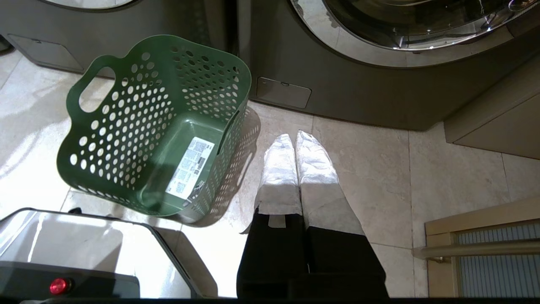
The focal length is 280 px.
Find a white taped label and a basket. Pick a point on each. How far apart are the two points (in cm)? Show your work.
White taped label: at (190, 167), depth: about 83.8 cm
Basket: at (145, 153), depth: about 77.7 cm
Offset across the image: about 11.9 cm
Depth offset = 83.8 - 77.7 = 6.1 cm
Straight-line distance = sqrt(offset across the image^2 + depth offset^2) = sqrt(11.9^2 + 6.1^2) = 13.4 cm
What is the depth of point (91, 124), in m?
0.580
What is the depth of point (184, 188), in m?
0.811
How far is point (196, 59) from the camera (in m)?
0.675
